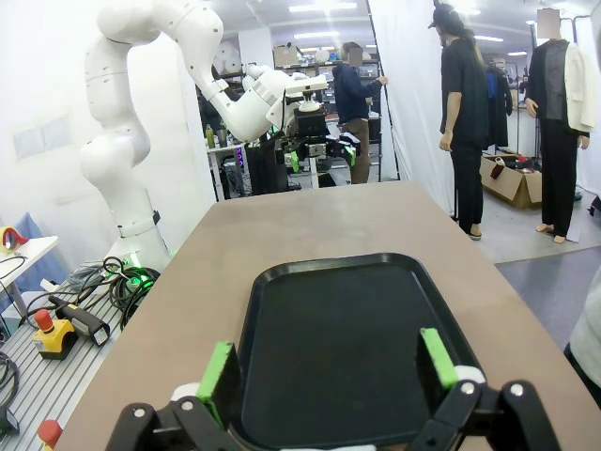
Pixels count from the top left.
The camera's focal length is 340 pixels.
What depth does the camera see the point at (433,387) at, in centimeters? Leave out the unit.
10.7
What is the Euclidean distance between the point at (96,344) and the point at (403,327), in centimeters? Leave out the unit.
59.8
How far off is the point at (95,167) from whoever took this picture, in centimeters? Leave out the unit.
65.2
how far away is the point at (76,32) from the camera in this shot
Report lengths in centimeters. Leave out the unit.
153.9
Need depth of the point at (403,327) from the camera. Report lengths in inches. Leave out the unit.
15.0
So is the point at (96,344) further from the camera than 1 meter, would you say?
No
